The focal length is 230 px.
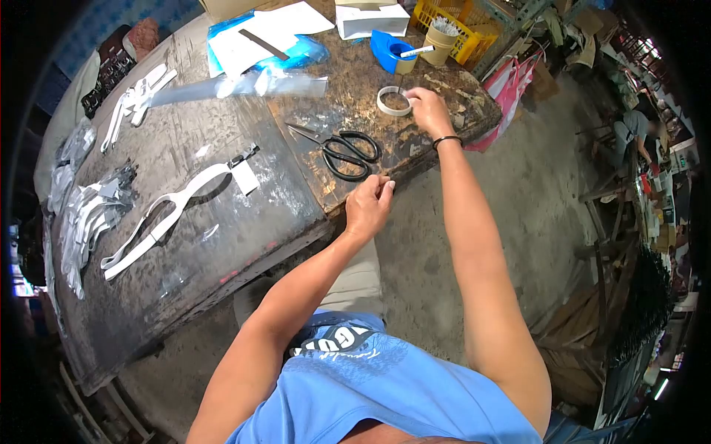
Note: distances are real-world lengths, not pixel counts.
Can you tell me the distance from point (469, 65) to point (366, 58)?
468 mm

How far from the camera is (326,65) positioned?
0.495 m

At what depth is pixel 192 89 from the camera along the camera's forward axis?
1.507ft

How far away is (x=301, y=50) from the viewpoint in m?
0.479

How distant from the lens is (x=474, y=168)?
1.383 metres

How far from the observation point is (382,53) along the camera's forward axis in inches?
18.26

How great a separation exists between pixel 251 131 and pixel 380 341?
1.661ft

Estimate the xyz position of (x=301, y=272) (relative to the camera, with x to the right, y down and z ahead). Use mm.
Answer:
(-87, 71, 341)

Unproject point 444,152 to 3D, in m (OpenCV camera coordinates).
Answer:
(0.148, -0.125, 0.353)

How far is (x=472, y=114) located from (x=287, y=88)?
488mm

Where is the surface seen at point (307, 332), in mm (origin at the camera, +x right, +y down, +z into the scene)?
(-85, 181, 348)

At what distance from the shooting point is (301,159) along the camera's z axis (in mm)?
457

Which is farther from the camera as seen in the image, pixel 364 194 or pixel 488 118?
pixel 488 118

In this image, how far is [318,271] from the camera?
1.117 ft

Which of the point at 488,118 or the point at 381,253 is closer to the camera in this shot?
the point at 488,118

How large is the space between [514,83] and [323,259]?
77.5 centimetres

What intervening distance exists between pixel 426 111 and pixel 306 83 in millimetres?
322

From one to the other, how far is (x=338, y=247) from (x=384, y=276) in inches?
35.14

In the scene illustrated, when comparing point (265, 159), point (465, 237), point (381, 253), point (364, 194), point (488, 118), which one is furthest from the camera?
point (381, 253)

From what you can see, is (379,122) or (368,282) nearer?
(379,122)

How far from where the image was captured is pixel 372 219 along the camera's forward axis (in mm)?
377

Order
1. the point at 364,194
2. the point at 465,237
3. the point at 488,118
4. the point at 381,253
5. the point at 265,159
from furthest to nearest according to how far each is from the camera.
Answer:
the point at 381,253 → the point at 488,118 → the point at 265,159 → the point at 364,194 → the point at 465,237

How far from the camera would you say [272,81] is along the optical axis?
478mm
